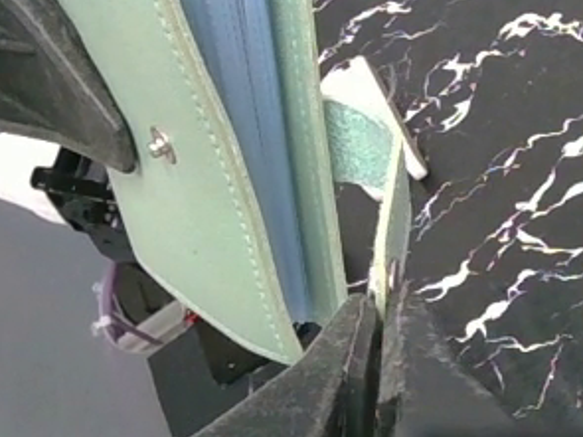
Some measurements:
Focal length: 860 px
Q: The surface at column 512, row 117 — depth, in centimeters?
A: The surface at column 512, row 117 sits about 52.8 cm away.
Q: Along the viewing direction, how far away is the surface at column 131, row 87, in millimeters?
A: I'd say 183 mm.
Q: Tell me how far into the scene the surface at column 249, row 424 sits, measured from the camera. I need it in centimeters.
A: Maybe 8.7 cm.
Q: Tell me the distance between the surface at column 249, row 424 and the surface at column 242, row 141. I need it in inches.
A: Estimated: 3.4 in.
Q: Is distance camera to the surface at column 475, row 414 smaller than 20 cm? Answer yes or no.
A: Yes.
